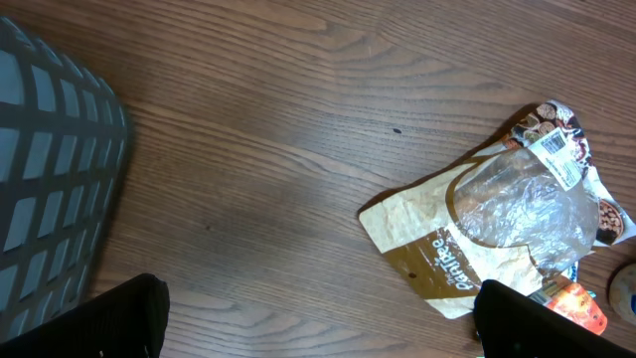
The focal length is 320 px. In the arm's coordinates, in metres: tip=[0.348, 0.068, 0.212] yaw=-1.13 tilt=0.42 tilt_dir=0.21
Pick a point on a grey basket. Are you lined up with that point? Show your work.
Grey basket: pixel (65, 124)
Where the gripper would land: (295, 202)
Offset right in the image ≈ -0.135 m
Offset up in the image ≈ 0.059 m
Image right, in the arm's axes = (cos(yaw), sin(yaw)) = (cos(-1.13), sin(-1.13)) = (0.427, -0.904)
Image up, in the arm's axes = (-sin(yaw), cos(yaw)) = (0.904, 0.427)
Move = offset right * image right + offset up * image up = -0.135 * (0.427, -0.904) + 0.059 * (0.904, 0.427) = (-0.004, 0.147) m
New position = tip + move = (0.348, 0.068) + (-0.004, 0.147) = (0.344, 0.215) m
Length of the move = sqrt((-0.004)^2 + 0.147^2) = 0.147 m
Lined up (within 0.02 m)? 0.147 >= 0.02, so no
